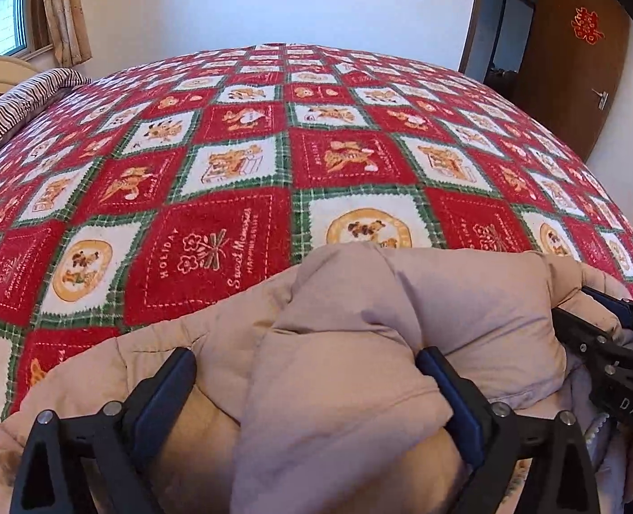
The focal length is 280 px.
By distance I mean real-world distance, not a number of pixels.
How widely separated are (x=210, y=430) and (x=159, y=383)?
2.4cm

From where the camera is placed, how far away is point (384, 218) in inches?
6.55

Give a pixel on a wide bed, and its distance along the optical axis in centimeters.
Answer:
(283, 151), 21.4 centimeters

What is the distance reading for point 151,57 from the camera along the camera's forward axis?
3.759ft

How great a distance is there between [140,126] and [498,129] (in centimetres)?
53.7

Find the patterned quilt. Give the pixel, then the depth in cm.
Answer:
(230, 214), 16.6 cm

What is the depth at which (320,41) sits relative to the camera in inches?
52.16

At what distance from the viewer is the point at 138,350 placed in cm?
9.6

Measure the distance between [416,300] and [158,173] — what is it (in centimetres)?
21.6

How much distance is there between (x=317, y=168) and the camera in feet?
0.654

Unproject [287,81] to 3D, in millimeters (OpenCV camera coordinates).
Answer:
(-42, -278, 372)

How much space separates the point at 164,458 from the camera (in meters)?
0.065

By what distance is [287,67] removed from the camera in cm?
45.3

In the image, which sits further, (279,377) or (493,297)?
(493,297)

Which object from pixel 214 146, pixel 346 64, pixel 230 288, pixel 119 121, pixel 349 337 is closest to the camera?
pixel 349 337

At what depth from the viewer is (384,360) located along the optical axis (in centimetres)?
7.5

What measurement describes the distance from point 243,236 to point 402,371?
11.5 centimetres

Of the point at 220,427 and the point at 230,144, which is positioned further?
the point at 230,144

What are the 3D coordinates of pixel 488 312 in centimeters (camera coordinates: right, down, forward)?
(7.2, 2.2, 9.8)

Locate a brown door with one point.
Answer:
(571, 61)
